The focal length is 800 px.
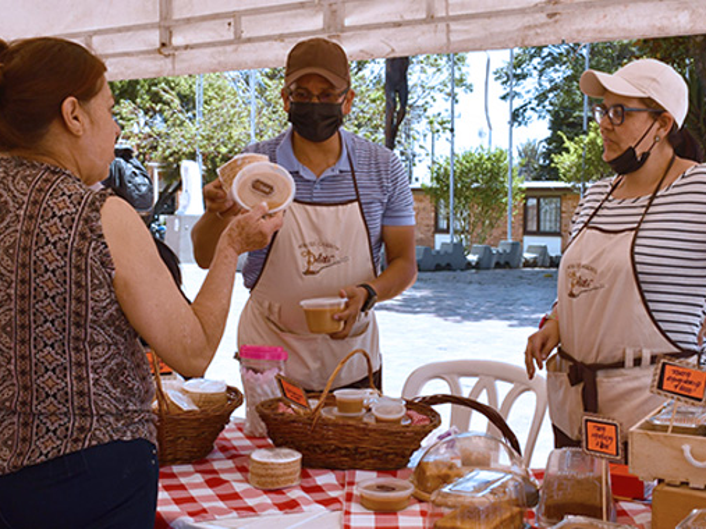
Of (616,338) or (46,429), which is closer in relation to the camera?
(46,429)

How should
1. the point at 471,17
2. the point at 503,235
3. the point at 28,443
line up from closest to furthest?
1. the point at 28,443
2. the point at 471,17
3. the point at 503,235

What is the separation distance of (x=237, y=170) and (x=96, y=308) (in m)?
0.77

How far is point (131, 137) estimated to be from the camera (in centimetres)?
2555

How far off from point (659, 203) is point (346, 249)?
0.95m

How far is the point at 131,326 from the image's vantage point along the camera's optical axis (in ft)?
4.73

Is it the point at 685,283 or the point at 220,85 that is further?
the point at 220,85

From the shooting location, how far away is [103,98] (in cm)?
149

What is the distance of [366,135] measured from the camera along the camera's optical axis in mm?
25317

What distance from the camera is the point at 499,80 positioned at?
33270mm

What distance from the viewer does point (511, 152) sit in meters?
20.7

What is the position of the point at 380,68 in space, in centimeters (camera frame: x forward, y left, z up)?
(2689, -94, 655)

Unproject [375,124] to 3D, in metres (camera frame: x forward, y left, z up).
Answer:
(25.12, -0.70, 4.38)

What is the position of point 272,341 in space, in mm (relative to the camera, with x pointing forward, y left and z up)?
(2560, 255, -245)

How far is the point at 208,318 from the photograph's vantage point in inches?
59.3

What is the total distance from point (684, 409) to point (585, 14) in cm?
212

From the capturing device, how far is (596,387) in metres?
2.26

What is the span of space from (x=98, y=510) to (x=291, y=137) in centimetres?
152

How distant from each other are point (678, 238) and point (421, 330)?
25.3 feet

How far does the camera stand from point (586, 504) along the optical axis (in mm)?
1526

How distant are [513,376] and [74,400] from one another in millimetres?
1792

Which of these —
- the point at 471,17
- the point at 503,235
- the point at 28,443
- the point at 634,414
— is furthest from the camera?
the point at 503,235
